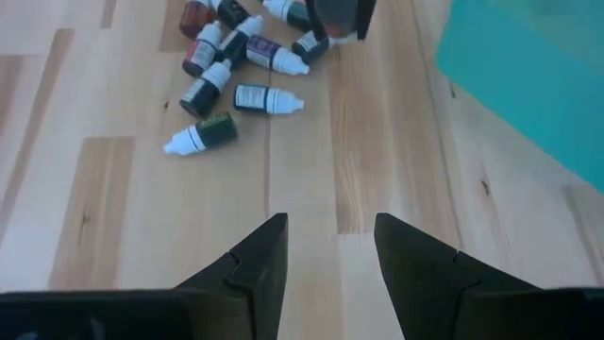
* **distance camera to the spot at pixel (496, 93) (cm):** 21.1
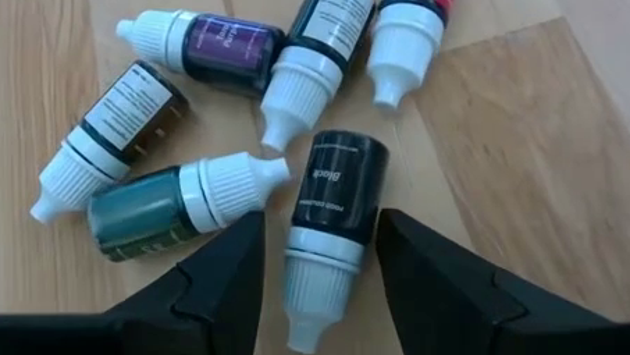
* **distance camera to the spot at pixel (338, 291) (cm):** 9.9
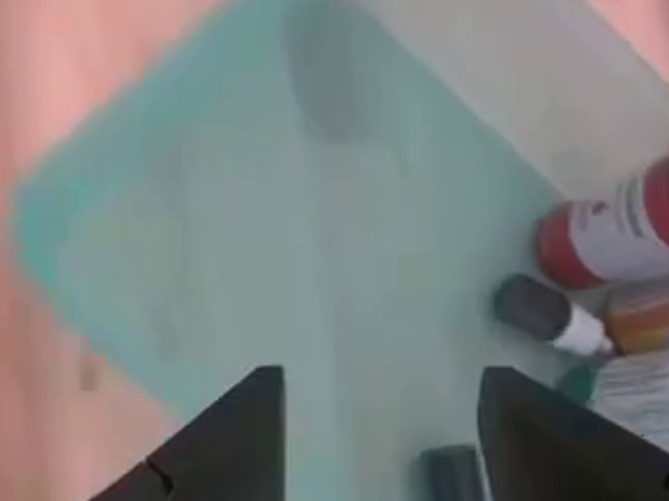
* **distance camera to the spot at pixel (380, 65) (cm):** 29.2
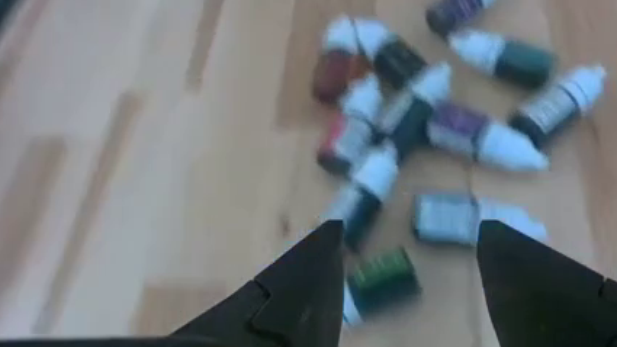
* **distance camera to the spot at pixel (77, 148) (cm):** 24.9
